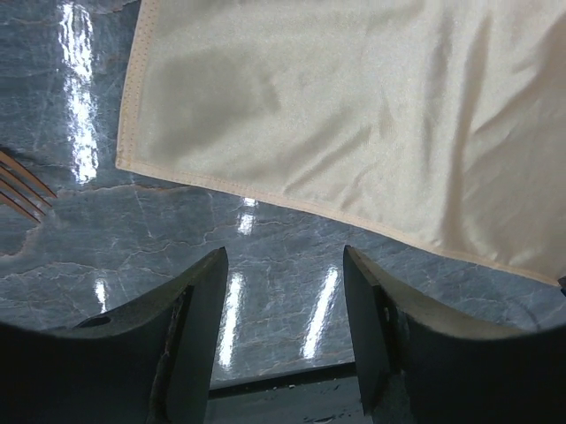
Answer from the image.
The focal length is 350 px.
In this photo, of pixel [394, 297] and pixel [275, 367], the one closer to the camera is pixel [394, 297].
In this photo, of pixel [455, 287] and pixel [317, 253], the one closer to the camera is pixel [317, 253].
In this photo, of pixel [23, 173] and pixel [415, 132], the one closer to the camera is pixel [23, 173].
The depth of pixel [155, 277] is 226 mm.
